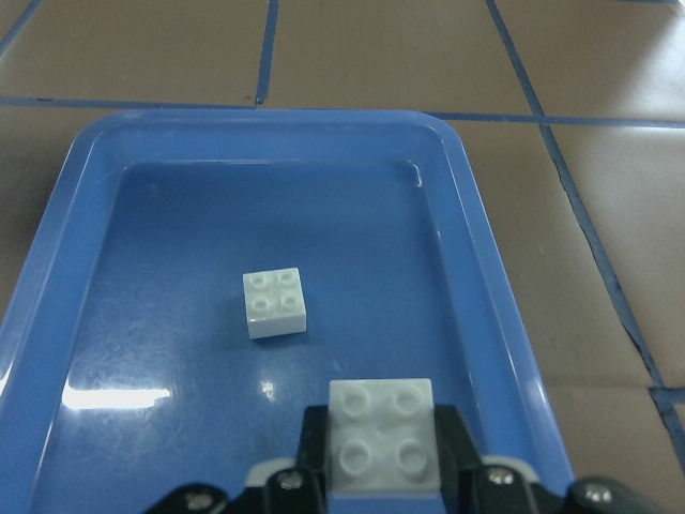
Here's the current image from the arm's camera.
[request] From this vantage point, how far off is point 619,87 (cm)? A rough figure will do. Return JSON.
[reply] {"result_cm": 46}
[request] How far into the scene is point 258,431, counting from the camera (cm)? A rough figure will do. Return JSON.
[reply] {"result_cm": 25}
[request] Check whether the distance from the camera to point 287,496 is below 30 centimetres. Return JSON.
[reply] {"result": true}
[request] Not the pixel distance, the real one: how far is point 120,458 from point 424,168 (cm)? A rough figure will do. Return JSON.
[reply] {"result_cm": 26}
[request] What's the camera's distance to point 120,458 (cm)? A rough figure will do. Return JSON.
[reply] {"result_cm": 24}
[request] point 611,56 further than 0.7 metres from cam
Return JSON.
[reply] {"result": false}
